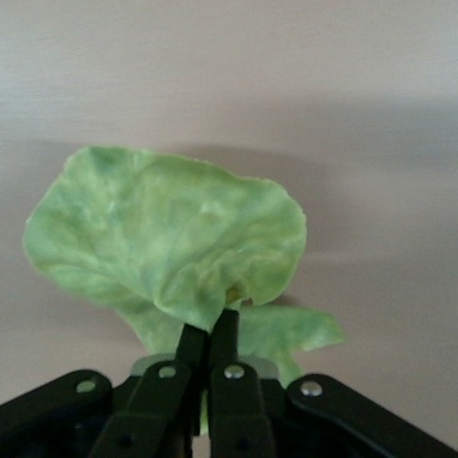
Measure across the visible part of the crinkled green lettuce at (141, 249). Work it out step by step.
Actual size ≈ 9.4 cm
Endpoints: (26, 223), (289, 282)
Size in pixels = sqrt((289 - 26)^2 + (282 - 223)^2) = 270 px
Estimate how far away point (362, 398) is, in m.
0.107
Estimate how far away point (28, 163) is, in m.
0.204
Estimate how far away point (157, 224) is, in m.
0.149
